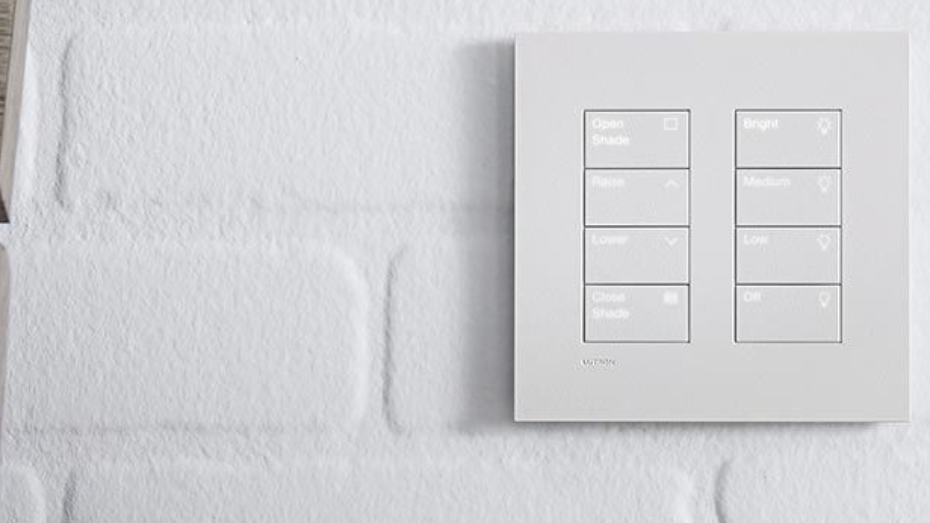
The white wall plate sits 90.0 centimetres from the camera.
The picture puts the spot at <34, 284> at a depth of 91.4 centimetres.
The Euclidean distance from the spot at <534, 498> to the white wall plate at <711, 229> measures 9.7 centimetres.
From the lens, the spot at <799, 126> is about 90.3 centimetres away.
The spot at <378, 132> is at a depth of 91.5 centimetres.
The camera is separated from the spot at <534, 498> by 90.6 centimetres.
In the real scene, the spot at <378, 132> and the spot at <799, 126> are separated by 12.7 centimetres, point to point.
